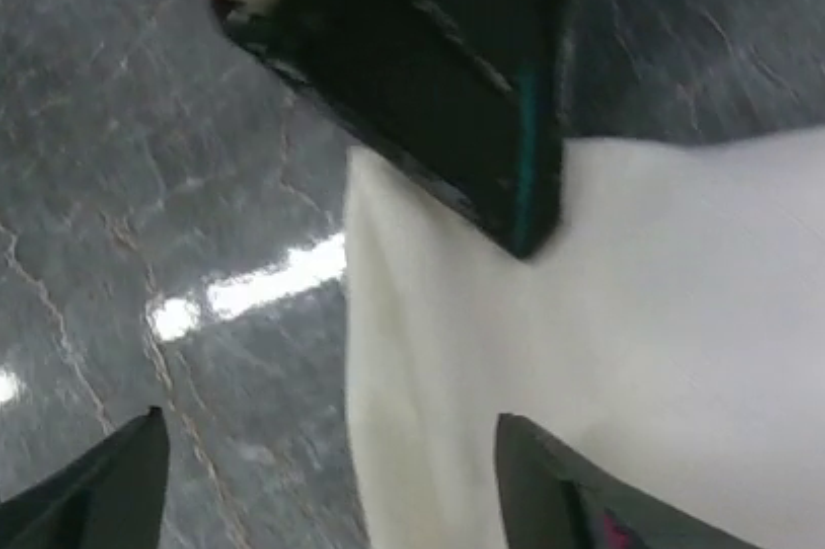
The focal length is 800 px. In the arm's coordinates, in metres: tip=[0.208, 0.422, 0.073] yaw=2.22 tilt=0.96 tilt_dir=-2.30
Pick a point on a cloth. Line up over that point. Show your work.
Cloth: at (753, 325)
Spot straight below the gripper: (393, 421)
Offset right in the image ~ 0.088 m
Offset up in the image ~ 0.023 m
Image right, in the arm's axes = (cos(yaw), sin(yaw)) = (cos(2.22), sin(2.22)) = (-0.605, 0.797)
Image up, in the arm's axes = (-sin(yaw), cos(yaw)) = (-0.797, -0.605)
Move = offset right * image right + offset up * image up = 0.088 * (-0.605, 0.797) + 0.023 * (-0.797, -0.605) = (-0.072, 0.056) m
Goal = tip + move = (0.208, 0.422) + (-0.072, 0.056) = (0.136, 0.478) m
Distance to move = sqrt((-0.072)**2 + 0.056**2) = 0.091 m
Lined up before the move (within 0.02 m)? 0.091 >= 0.02, so no
